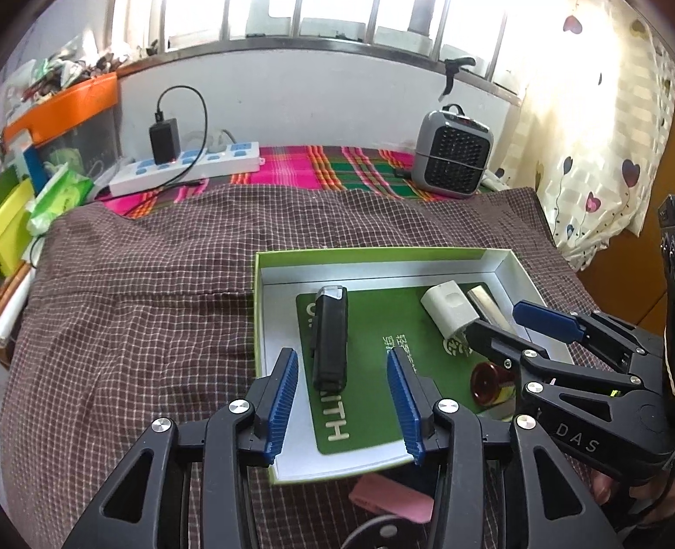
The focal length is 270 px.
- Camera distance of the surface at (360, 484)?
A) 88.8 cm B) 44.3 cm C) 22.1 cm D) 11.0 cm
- D
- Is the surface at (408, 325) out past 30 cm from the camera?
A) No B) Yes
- A
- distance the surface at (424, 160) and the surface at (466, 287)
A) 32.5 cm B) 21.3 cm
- B
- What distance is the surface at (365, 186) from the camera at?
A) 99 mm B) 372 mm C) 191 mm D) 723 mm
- B
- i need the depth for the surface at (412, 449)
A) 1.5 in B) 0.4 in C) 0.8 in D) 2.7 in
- D
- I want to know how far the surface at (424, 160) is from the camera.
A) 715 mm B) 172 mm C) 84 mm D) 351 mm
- D
